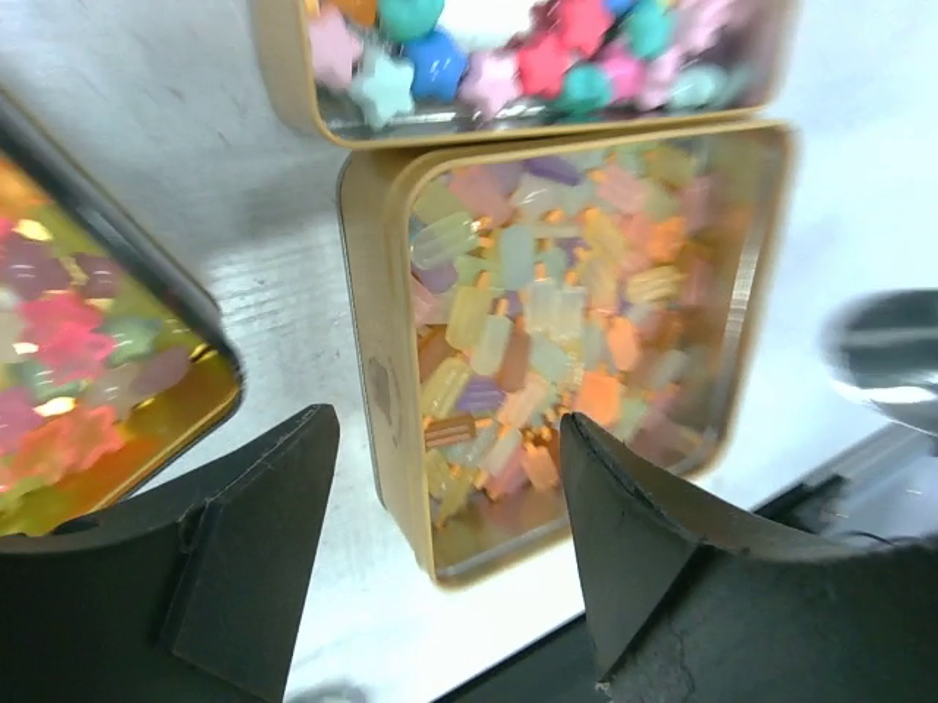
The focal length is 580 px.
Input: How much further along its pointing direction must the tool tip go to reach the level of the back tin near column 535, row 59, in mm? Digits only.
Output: 137
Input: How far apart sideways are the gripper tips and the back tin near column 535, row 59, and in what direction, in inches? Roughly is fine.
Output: right: 1
